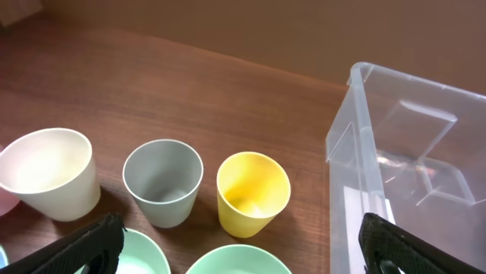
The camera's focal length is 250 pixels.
How big a vertical shift, in the gripper frame, aims the gripper at the mint green bowl at pixel (235,259)?
Options: up: 5.9 inches | down: 5.9 inches
down: 5.9 inches

How far is the container at pixel (405,140) from me, looking through this camera?
Options: 16.4 inches | 9.9 inches
16.4 inches

How far does the hand need to go straight ahead to be even with the mint green bowl at pixel (235,259)?
Options: 4.0 inches | 2.2 inches
4.0 inches

Is the tool tip left of the container at pixel (405,140)?
Options: No | Yes
Yes

